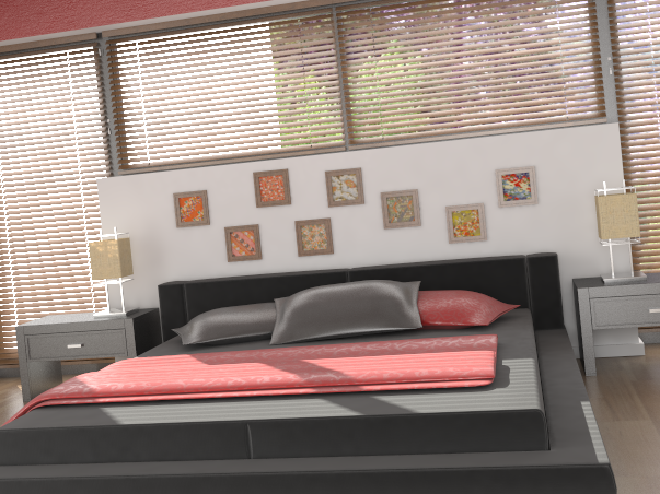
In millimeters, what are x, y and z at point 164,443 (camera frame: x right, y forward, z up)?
(-543, 3187, -645)

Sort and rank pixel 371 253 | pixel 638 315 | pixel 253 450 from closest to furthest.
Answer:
1. pixel 253 450
2. pixel 638 315
3. pixel 371 253

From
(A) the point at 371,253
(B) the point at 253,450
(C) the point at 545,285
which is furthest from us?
(A) the point at 371,253

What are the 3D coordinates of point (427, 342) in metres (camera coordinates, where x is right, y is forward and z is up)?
(0.40, 4.04, -0.39)

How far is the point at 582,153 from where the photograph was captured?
16.7 ft

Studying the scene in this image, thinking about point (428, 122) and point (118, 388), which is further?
point (428, 122)

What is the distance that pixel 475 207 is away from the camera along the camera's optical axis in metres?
5.21

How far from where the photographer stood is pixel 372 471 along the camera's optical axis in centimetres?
292

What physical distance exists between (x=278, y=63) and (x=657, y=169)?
217cm

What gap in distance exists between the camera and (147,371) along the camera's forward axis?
3.89m

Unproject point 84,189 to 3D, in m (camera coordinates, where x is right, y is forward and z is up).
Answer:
(-1.51, 5.90, 0.35)

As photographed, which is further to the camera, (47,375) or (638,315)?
(47,375)

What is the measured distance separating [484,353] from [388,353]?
45 centimetres

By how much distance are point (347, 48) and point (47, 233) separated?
218 cm

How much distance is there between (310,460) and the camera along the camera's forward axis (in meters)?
3.06

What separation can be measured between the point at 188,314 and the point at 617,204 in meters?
2.32

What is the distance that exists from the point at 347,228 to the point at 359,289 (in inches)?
29.4

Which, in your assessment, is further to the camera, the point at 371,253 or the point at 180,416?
the point at 371,253

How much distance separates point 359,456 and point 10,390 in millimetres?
3293

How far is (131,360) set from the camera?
4315mm

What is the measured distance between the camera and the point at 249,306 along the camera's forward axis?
16.1 ft

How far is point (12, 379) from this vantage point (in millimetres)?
6048

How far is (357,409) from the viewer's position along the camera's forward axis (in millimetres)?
3157
